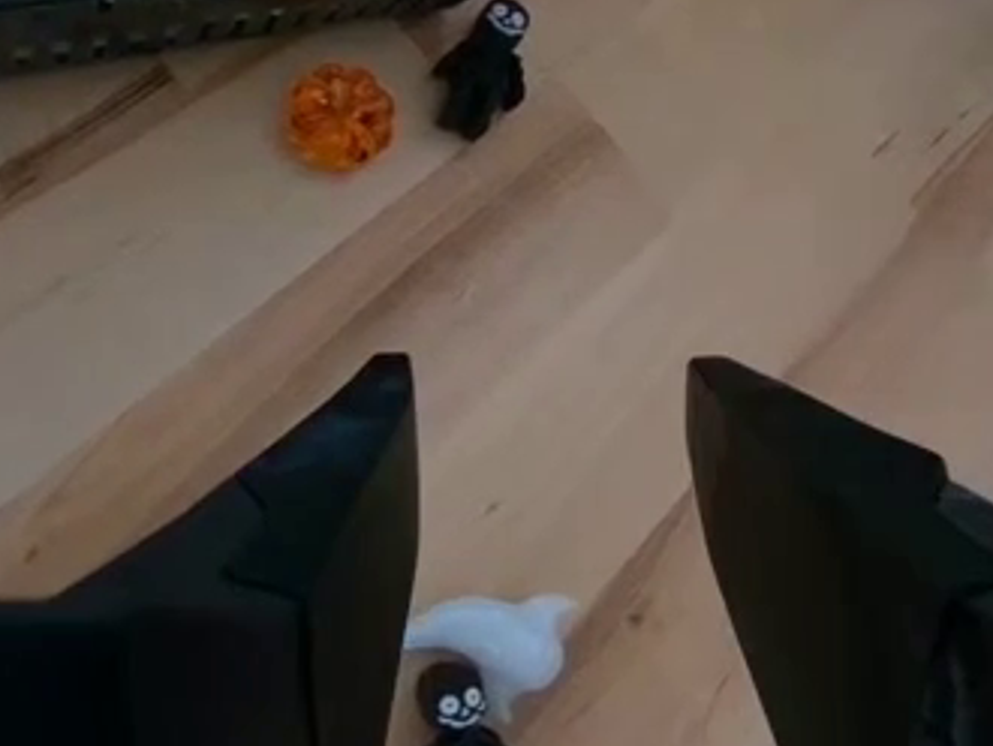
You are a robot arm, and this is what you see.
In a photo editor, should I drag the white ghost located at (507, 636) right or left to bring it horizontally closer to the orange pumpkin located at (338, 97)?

left

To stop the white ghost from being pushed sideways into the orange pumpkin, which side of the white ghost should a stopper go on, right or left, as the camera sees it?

left

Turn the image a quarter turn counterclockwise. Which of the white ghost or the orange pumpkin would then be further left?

the orange pumpkin

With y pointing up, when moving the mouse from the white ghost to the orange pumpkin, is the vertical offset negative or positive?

positive

